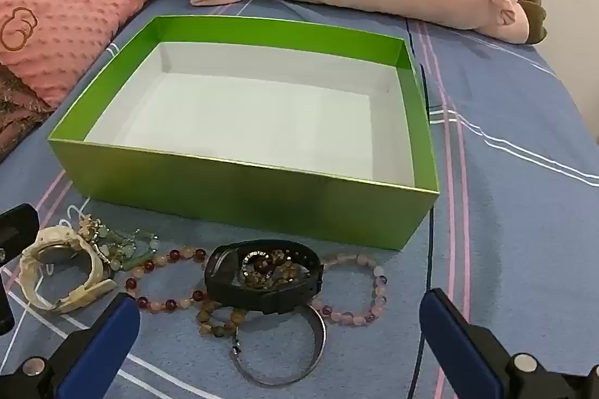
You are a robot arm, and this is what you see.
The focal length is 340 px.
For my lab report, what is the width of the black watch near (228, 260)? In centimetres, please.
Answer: Just about 7.1 centimetres.
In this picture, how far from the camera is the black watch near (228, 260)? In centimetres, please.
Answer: Around 21.0 centimetres.
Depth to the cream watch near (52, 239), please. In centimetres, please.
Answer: 19.5 centimetres.
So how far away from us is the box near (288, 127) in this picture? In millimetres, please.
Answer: The camera is 319 millimetres from the box near (288, 127).
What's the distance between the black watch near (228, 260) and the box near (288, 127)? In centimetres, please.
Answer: It's about 15.9 centimetres.
